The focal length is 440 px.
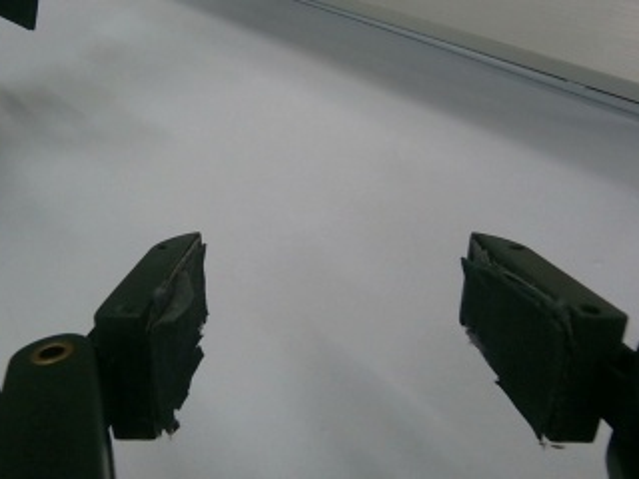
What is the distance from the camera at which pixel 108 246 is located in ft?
0.73

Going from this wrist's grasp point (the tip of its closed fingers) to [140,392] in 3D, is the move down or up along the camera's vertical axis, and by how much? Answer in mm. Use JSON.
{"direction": "down", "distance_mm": 19}

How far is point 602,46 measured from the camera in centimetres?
22.6

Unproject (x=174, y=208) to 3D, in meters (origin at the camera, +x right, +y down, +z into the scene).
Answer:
(-0.078, -0.017, 0.231)

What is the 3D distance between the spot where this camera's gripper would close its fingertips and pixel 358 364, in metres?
0.07

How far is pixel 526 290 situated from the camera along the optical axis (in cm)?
8.0

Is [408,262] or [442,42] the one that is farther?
[442,42]

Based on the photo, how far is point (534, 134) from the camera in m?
0.22

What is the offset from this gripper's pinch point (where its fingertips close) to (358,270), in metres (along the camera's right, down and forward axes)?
(0.014, 0.007, 0.081)

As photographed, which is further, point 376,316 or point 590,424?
point 376,316

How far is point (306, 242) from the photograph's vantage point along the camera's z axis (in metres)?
0.21

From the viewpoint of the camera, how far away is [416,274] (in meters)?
0.19

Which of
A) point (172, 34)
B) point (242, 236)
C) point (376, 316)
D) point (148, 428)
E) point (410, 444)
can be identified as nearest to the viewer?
point (148, 428)

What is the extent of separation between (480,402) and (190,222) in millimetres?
156

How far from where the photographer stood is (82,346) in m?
0.07

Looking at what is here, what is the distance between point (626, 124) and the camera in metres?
0.21

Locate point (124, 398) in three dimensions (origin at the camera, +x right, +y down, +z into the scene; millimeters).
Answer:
(-32, 26, 69)

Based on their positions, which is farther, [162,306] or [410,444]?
[410,444]

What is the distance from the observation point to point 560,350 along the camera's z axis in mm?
71

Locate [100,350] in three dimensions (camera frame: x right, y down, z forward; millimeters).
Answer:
(-35, 18, 67)

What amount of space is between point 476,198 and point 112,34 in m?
0.32

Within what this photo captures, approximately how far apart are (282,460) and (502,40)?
235 millimetres

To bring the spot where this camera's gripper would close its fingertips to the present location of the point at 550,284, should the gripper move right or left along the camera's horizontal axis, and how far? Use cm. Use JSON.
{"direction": "right", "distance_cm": 3.7}

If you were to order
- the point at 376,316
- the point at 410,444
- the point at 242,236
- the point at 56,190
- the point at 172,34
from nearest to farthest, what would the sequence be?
the point at 410,444
the point at 376,316
the point at 242,236
the point at 56,190
the point at 172,34

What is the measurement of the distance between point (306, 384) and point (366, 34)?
23.0 cm

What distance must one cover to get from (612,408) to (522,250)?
33mm

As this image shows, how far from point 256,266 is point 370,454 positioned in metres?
0.09
